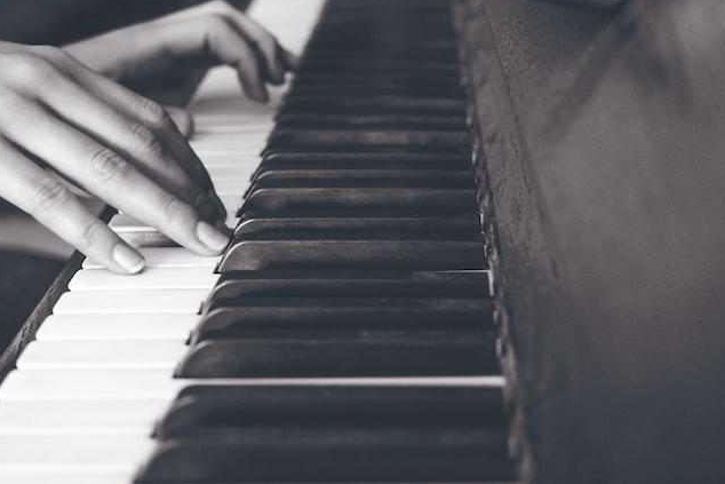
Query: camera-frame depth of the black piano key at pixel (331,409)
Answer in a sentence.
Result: From the lens, the black piano key at pixel (331,409) is about 41.9 centimeters away.
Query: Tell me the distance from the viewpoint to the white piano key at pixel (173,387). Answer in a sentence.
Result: The white piano key at pixel (173,387) lies at roughly 43.7 centimeters from the camera.
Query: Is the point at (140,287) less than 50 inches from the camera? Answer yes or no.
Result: Yes.
